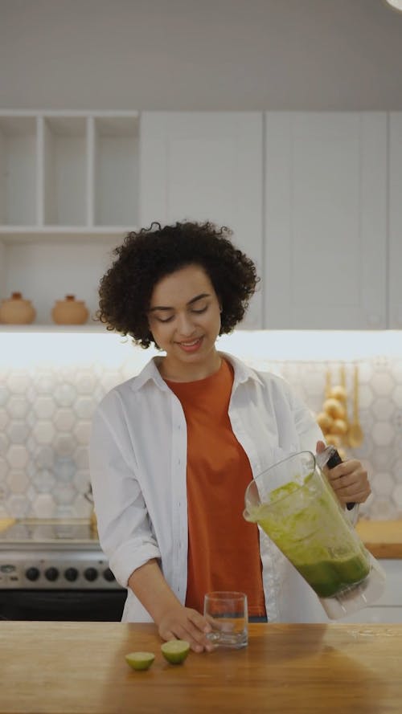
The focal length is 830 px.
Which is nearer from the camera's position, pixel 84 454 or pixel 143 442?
pixel 143 442

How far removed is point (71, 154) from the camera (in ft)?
11.4

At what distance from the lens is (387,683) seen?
1.27m

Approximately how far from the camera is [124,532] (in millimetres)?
1739

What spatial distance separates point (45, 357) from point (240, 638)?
2.23 m

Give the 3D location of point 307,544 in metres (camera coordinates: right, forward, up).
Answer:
(0.18, 1.39, -0.31)

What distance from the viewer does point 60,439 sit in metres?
3.47

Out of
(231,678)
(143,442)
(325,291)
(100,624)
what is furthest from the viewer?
(325,291)

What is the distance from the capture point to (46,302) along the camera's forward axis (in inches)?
136

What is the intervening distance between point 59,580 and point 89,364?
3.30 ft

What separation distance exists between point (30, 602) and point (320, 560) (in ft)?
5.27

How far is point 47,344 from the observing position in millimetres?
3473

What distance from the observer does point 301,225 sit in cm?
310

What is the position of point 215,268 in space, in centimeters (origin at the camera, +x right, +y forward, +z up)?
(3, 195, 21)

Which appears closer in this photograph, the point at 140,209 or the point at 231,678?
the point at 231,678

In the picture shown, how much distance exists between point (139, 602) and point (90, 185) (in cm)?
183

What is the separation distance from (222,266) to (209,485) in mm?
514

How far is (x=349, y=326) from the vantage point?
3.07m

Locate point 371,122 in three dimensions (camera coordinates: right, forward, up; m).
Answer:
(0.64, 3.10, 0.87)

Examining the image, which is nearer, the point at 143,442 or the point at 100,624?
the point at 100,624

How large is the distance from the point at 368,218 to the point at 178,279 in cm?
146

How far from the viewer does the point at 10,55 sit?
354 centimetres

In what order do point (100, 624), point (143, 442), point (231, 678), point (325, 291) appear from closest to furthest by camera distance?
point (231, 678)
point (100, 624)
point (143, 442)
point (325, 291)
